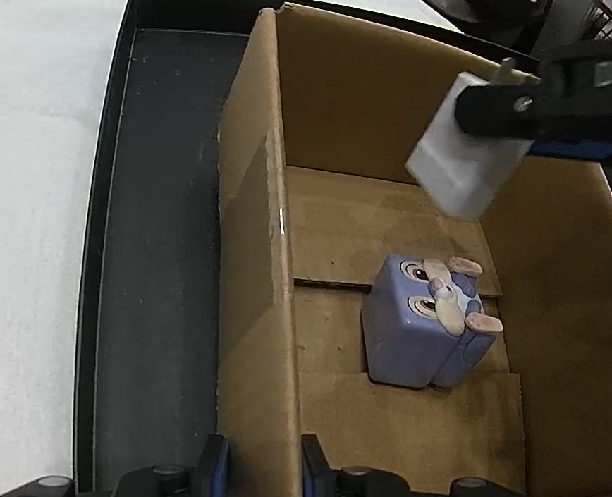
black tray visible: Y
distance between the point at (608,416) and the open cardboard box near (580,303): 52 millimeters
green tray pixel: no green tray in view
